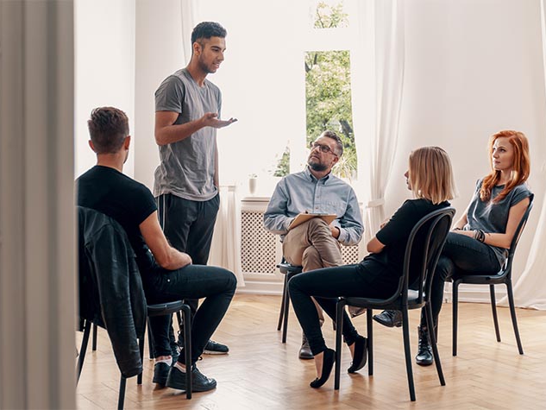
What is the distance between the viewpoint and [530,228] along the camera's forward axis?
5.04m

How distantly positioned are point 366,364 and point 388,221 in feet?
2.90

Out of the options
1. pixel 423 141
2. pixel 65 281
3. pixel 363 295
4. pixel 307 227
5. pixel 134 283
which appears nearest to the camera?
pixel 65 281

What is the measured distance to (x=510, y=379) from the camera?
3019 millimetres

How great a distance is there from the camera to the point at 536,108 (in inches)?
198

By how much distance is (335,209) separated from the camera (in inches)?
150

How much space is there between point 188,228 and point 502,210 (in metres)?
1.65

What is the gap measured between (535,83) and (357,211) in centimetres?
215

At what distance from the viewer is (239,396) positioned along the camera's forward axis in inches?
109

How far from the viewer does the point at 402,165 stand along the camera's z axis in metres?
5.34

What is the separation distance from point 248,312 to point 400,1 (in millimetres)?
2648

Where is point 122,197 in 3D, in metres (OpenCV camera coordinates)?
(-0.54, -0.03, 2.42)

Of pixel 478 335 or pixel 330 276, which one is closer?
pixel 330 276

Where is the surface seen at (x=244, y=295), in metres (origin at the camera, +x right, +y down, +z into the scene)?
(-0.23, 0.74, 5.51)

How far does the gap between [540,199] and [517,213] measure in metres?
1.72

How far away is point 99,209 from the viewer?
2397 mm

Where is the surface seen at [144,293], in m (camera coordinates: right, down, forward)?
(-0.49, 0.34, 2.54)

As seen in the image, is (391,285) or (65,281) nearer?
(65,281)

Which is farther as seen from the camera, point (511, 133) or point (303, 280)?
point (511, 133)

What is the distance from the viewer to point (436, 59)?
5.26 m

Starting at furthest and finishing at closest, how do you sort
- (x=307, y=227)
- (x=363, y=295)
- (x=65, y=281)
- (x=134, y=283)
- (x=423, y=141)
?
1. (x=423, y=141)
2. (x=307, y=227)
3. (x=363, y=295)
4. (x=134, y=283)
5. (x=65, y=281)

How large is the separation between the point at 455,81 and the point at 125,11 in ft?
9.01

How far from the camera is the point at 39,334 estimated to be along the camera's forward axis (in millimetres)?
878
